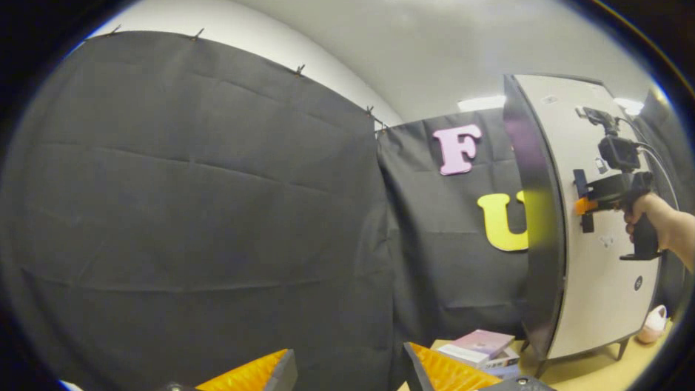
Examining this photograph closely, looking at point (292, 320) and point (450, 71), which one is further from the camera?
point (450, 71)

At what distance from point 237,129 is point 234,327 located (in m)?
0.728

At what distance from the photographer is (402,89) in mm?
2959

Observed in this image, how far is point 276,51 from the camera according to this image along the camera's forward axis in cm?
156.9

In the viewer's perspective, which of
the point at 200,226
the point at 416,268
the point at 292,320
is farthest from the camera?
the point at 416,268

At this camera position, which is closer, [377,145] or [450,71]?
[377,145]

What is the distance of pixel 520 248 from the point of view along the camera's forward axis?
899 mm

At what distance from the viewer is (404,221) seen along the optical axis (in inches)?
49.95

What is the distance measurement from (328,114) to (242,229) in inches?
32.76

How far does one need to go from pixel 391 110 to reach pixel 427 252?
2787mm

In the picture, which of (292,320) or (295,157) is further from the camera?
(295,157)

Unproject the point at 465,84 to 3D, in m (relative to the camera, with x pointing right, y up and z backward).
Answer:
(1.590, 1.769, -2.612)

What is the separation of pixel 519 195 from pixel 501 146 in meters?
0.360

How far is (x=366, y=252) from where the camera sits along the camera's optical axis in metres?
1.110

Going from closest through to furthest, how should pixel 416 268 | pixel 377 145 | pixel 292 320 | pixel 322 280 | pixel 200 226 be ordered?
pixel 200 226 < pixel 292 320 < pixel 322 280 < pixel 416 268 < pixel 377 145

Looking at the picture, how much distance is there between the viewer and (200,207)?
0.570m

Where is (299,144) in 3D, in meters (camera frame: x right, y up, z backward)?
(-0.198, 0.248, -0.956)

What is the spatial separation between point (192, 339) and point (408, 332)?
41.13 inches

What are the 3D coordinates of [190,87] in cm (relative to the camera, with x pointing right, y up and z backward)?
(-52.4, 44.3, -60.0)

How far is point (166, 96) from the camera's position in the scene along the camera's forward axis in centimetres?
52.8

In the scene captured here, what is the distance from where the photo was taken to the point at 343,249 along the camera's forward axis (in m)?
0.992

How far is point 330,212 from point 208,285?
1.954ft

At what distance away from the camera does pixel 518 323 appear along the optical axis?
2.419 ft
